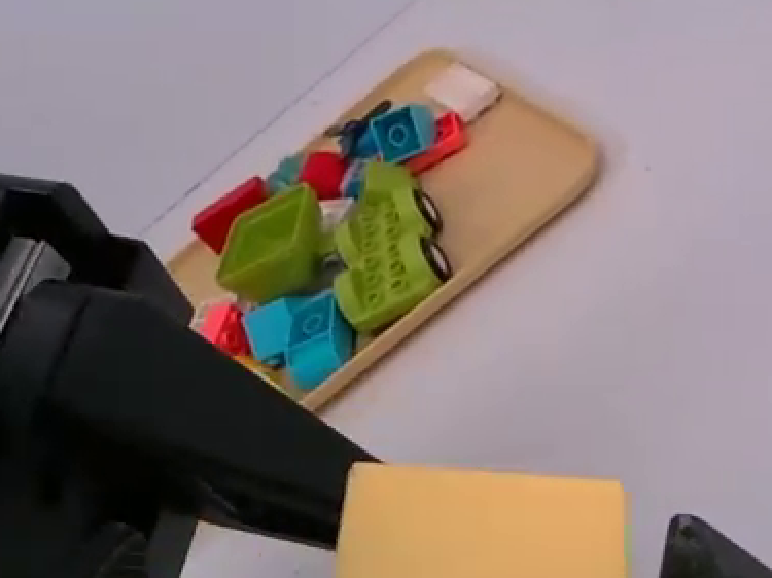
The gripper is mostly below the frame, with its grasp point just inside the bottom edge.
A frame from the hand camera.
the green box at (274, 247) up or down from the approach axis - Down.
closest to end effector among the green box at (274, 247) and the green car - The green car.
